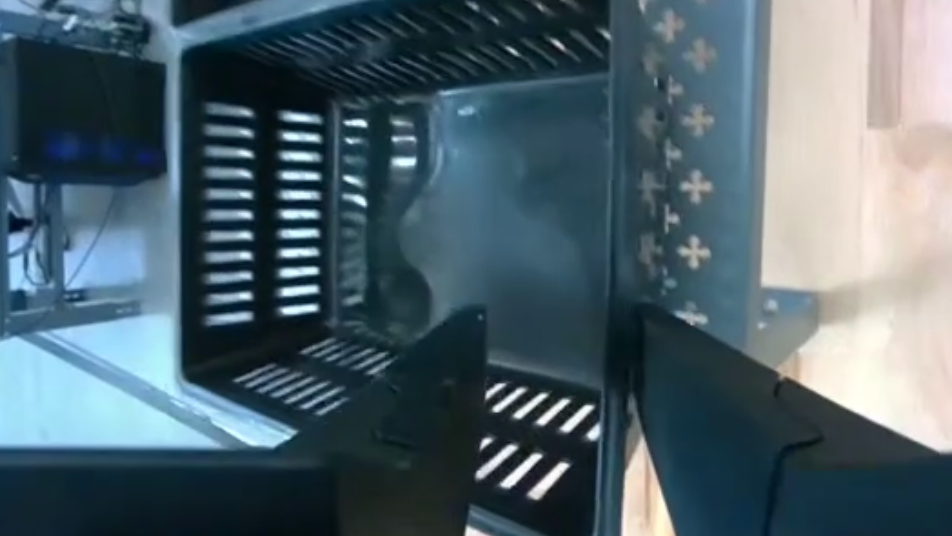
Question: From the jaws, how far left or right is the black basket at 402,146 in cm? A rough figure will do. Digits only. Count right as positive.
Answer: -5

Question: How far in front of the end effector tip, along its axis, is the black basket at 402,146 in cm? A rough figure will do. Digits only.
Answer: 12

